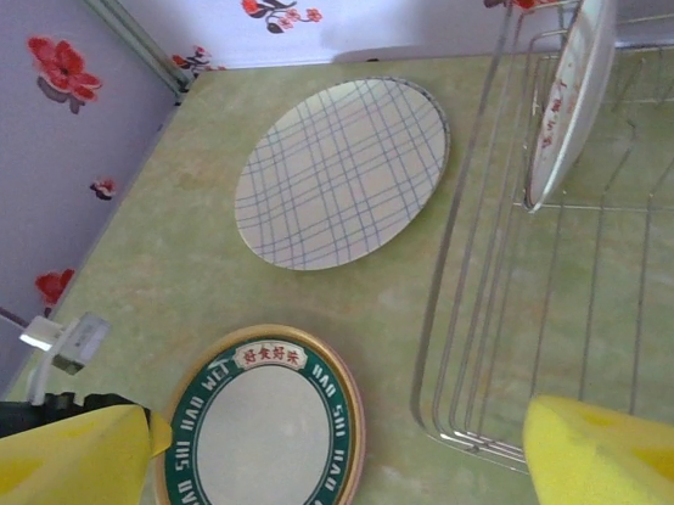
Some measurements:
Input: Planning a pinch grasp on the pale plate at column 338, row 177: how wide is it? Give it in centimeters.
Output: 25.5cm
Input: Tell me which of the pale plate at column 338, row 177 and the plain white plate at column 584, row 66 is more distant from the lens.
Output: the pale plate
